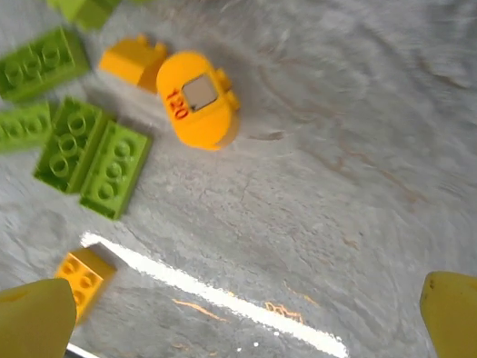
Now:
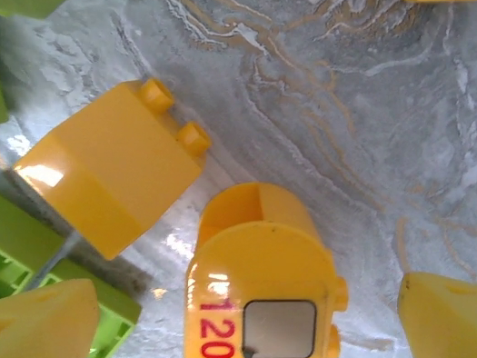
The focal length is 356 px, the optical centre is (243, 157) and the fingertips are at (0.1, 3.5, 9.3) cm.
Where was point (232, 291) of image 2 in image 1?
[175, 84]
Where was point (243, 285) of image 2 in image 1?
[178, 80]
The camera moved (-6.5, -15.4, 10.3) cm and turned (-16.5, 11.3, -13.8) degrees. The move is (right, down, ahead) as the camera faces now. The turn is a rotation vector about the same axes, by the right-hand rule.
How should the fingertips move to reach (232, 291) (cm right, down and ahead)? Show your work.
Same point in image 1: (175, 84)
Lens distortion: small
Without the rotation = (175, 84) rotated by (16.5, -11.3, 13.8) degrees = (123, -68)
Disparity in y = -68 - 291 = -359 px
Pixels from centre = -68 - 157 = -225 px
Depth = (focal length * move down - pixels from centre * move ahead) / disparity = (356 * (-15.4) - (-225) * 10.3) / (-359) = (-5482.4 - (-2317.5)) / (-359) = -3164.9 / (-359) = 8.8 cm
Right of the camera = (x - centre x) * depth / focal length = (232 - 243) * 8.8 / 356 = -0.3 cm
Down from the camera = (y - centre y) * depth / focal length = (291 - 157) * 8.8 / 356 = 3.3 cm
Offset = (right, down, depth) - fingertips = (-0.3, 3.3, 8.8) - (0.1, 3.5, 9.3) = (-0.4, -0.2, -0.5) cm
Between the fingers? yes
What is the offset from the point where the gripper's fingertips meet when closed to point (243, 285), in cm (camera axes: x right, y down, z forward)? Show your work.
Same point in image 1: (178, 80)
Lens distortion: small
Without the rotation = (178, 80) rotated by (16.5, -11.3, 13.8) degrees = (127, -72)
Disparity in y = -72 - 285 = -357 px
Pixels from centre = -72 - 157 = -229 px
Depth = (focal length * move down - pixels from centre * move ahead) / disparity = (356 * (-15.4) - (-229) * 10.3) / (-357) = (-5482.4 - (-2358.7)) / (-357) = -3123.7 / (-357) = 8.7 cm
Right of the camera = (x - centre x) * depth / focal length = (243 - 243) * 8.7 / 356 = 0.0 cm
Down from the camera = (y - centre y) * depth / focal length = (285 - 157) * 8.7 / 356 = 3.1 cm
Offset = (right, down, depth) - fingertips = (0.0, 3.1, 8.7) - (0.1, 3.5, 9.3) = (-0.1, -0.4, -0.6) cm
Between the fingers? yes
